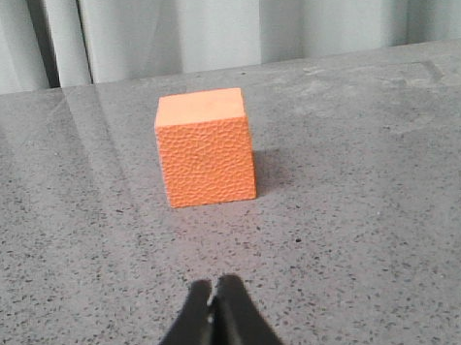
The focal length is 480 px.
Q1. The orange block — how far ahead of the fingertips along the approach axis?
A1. 19 centimetres.

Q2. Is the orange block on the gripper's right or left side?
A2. Left.

